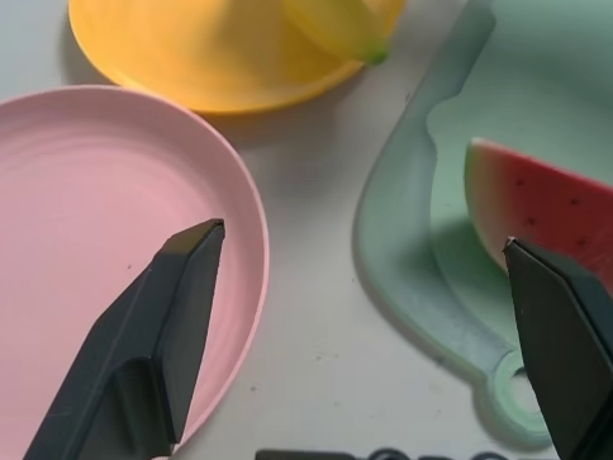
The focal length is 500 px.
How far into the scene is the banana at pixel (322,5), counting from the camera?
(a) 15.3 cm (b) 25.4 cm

b

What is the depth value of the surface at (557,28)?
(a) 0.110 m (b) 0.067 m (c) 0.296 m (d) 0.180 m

c

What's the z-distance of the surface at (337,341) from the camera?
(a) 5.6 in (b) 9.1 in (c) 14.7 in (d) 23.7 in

b

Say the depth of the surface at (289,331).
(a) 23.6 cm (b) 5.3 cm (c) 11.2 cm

a

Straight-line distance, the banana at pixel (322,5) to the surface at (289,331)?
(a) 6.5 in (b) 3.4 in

a

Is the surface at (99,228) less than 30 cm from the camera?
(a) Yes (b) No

a

